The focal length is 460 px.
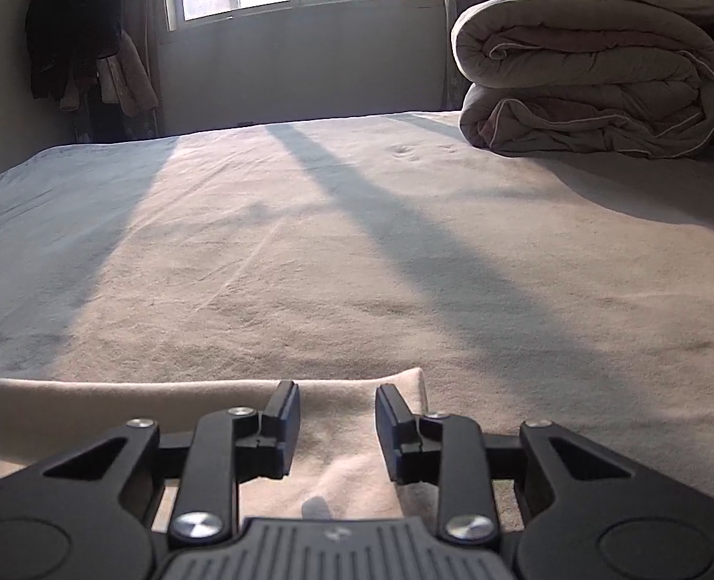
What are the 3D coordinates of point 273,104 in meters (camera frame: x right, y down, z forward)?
(-0.415, -0.937, 2.194)

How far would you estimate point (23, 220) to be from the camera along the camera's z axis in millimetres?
618

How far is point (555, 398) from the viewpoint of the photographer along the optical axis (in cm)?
20.5

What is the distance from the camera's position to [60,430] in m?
0.154

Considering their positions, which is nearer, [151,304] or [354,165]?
[151,304]

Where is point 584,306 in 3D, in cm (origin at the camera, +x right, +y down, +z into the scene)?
(14.6, 1.1, 27.3)

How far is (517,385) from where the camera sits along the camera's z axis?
0.217 metres

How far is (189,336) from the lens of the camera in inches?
11.10

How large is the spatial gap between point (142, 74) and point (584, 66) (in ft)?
6.985

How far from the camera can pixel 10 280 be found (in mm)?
393

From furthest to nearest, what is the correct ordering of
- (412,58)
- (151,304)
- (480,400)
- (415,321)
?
(412,58), (151,304), (415,321), (480,400)

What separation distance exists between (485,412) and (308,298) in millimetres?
153

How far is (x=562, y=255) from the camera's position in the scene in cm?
33.8

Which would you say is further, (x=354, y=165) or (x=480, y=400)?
(x=354, y=165)

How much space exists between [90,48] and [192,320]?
7.198 ft

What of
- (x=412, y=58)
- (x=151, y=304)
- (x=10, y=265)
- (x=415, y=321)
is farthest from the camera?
(x=412, y=58)

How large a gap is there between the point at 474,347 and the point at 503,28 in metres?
0.603

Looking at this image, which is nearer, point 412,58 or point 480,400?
point 480,400

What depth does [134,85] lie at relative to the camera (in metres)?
2.006

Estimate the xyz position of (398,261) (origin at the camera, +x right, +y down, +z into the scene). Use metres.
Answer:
(0.032, -0.022, 0.356)

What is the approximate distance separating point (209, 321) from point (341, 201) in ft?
0.848

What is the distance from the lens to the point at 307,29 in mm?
2019

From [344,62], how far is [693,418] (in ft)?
7.353
